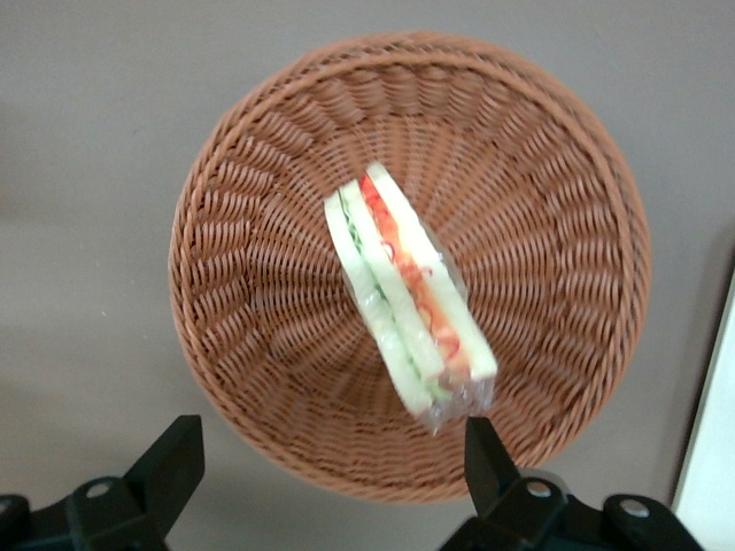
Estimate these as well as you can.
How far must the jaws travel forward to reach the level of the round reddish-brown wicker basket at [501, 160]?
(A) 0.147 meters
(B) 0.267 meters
(A)
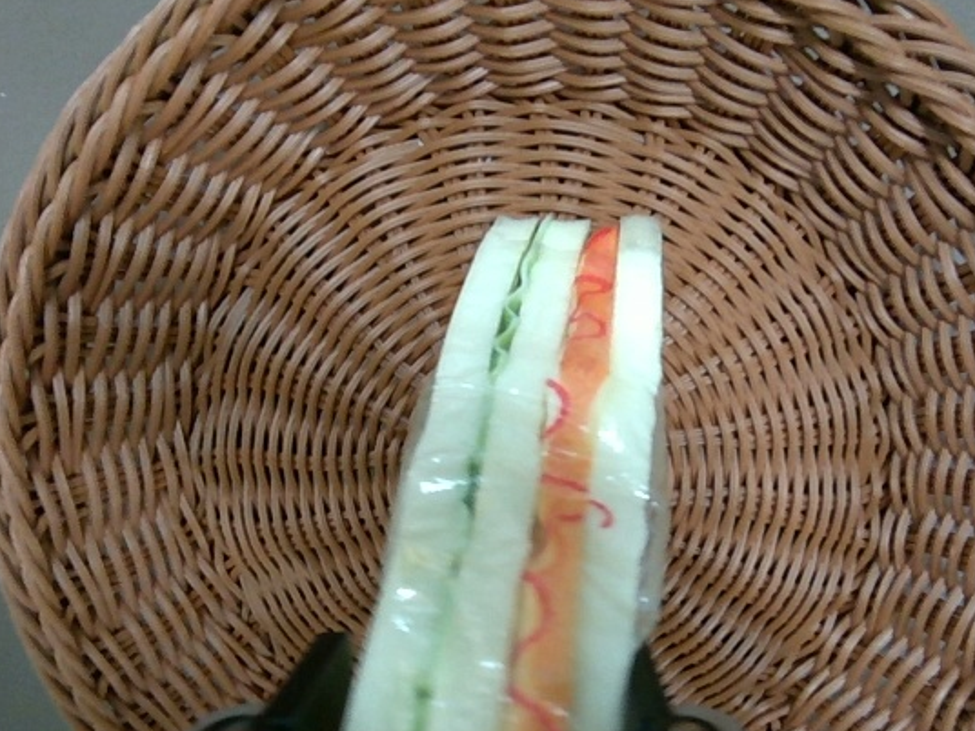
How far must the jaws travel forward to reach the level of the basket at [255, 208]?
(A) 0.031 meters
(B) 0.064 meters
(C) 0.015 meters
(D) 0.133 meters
(B)
